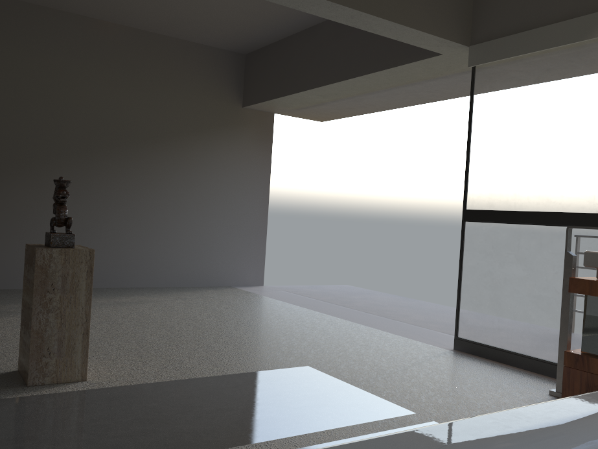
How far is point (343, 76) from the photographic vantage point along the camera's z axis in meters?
5.67

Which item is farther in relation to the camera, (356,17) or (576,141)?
(576,141)

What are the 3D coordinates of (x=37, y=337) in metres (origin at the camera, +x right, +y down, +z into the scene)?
(-1.32, 0.57, 2.89)

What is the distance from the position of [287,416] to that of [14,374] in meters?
1.52

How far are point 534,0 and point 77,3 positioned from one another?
14.6ft

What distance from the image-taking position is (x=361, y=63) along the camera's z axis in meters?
5.45

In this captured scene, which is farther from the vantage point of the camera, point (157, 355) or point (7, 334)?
point (7, 334)

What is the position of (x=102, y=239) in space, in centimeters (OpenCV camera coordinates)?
(-223, 17, 650)

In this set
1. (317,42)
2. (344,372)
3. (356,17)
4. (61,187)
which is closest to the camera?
(61,187)

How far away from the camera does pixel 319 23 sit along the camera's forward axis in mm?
6063

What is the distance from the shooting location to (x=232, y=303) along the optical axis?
602 cm

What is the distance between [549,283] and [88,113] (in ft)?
17.6

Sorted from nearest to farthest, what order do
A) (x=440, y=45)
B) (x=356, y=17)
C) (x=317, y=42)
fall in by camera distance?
(x=356, y=17)
(x=440, y=45)
(x=317, y=42)

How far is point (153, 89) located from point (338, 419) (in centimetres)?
512

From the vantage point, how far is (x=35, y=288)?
288 cm

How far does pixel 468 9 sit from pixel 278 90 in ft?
9.17

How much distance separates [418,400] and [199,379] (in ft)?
3.96

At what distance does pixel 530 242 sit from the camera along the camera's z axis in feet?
21.2

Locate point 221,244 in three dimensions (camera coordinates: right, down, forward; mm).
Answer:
(-987, 261, 7339)

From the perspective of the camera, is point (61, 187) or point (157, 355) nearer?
point (61, 187)

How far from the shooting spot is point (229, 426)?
2.53 meters

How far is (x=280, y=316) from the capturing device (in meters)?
5.39

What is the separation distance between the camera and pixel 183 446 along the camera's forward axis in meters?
2.28
